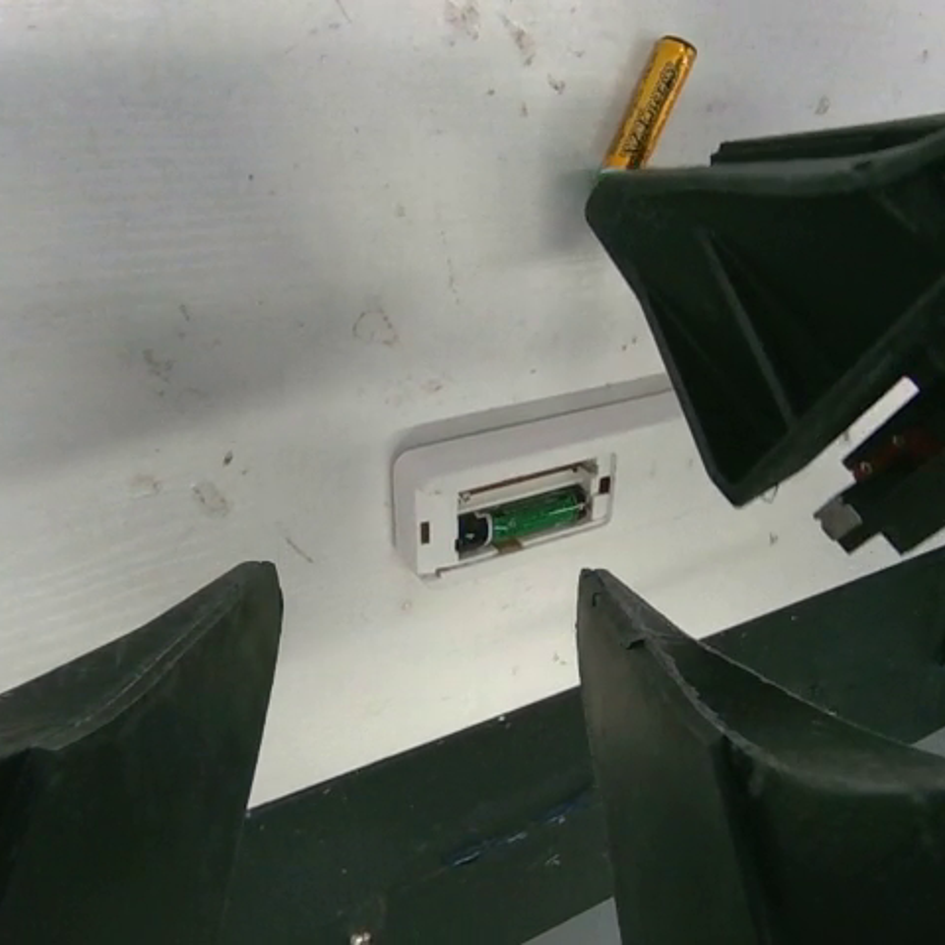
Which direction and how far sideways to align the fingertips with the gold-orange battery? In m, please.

0.054m to the right, approximately.

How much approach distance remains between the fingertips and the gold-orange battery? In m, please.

Approximately 0.133m.

